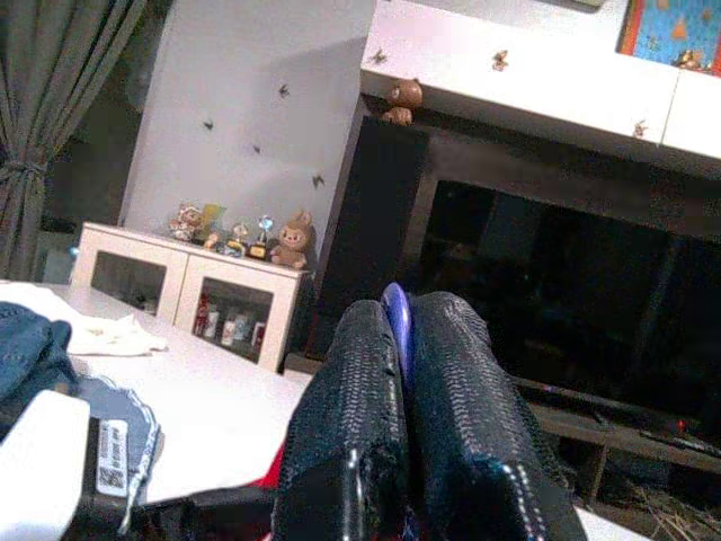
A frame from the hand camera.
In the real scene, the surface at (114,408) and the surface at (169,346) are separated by 33.9 cm, point to point.
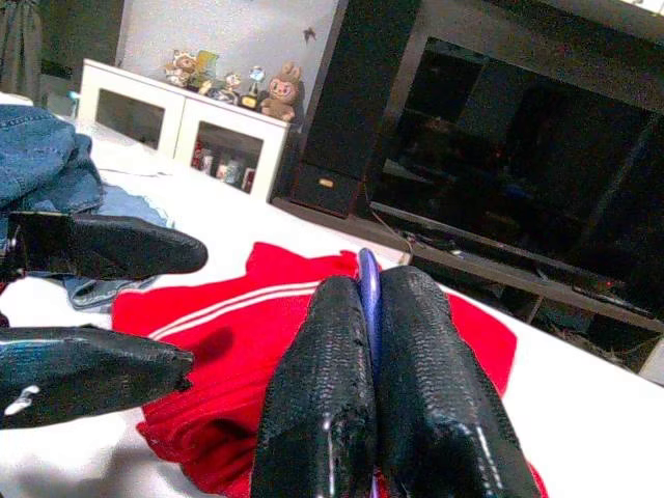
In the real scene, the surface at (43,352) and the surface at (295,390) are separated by 8.3 cm, point to point.
